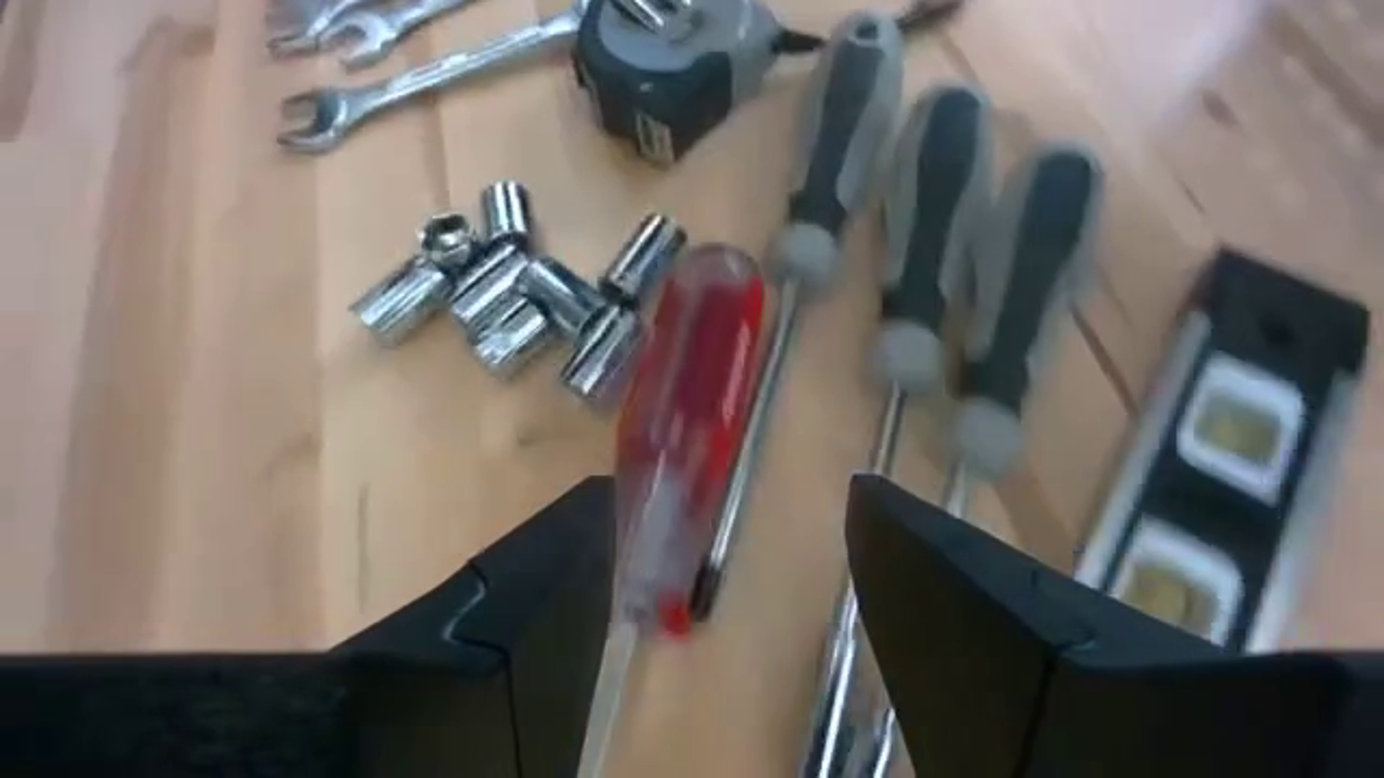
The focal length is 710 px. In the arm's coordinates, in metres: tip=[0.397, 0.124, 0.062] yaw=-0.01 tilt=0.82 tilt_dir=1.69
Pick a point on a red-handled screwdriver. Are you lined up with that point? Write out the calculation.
Red-handled screwdriver: at (682, 411)
Spot straight below the gripper: (769, 585)
Offset right in the image: about -0.019 m
Offset up in the image: about 0.039 m
Image right, in the arm's axes = (cos(yaw), sin(yaw)) = (cos(-0.01), sin(-0.01)) = (1.000, -0.010)
Image up, in the arm's axes = (-sin(yaw), cos(yaw)) = (0.010, 1.000)
Move = offset right * image right + offset up * image up = -0.019 * (1.000, -0.010) + 0.039 * (0.010, 1.000) = (-0.019, 0.039) m
Target = tip + move = (0.397, 0.124) + (-0.019, 0.039) = (0.378, 0.163) m
Distance to move = sqrt((-0.019)^2 + 0.039^2) = 0.043 m
Lined up (within 0.02 m)? 0.043 >= 0.02, so no
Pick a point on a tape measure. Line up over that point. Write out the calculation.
Tape measure: at (662, 52)
Spot straight below the gripper: (769, 585)
Offset right in the image: about -0.026 m
Offset up in the image: about 0.161 m
Image right, in the arm's axes = (cos(yaw), sin(yaw)) = (cos(-0.01), sin(-0.01)) = (1.000, -0.010)
Image up, in the arm's axes = (-sin(yaw), cos(yaw)) = (0.010, 1.000)
Move = offset right * image right + offset up * image up = -0.026 * (1.000, -0.010) + 0.161 * (0.010, 1.000) = (-0.024, 0.161) m
Target = tip + move = (0.397, 0.124) + (-0.024, 0.161) = (0.373, 0.285) m
Distance to move = sqrt((-0.024)^2 + 0.161^2) = 0.163 m
Already lined up (within 0.02 m)? 0.163 >= 0.02, so no
